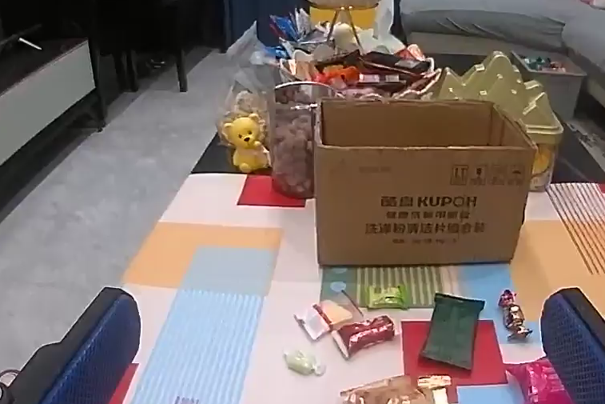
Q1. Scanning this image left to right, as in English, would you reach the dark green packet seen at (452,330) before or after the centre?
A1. after

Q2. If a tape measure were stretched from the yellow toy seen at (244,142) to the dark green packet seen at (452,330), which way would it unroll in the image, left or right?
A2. right

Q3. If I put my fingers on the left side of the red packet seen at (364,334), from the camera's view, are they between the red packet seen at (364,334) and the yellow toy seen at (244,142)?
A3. yes

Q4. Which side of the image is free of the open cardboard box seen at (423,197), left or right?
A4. left

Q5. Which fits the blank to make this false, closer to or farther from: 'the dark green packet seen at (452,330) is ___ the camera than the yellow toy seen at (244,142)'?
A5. farther from

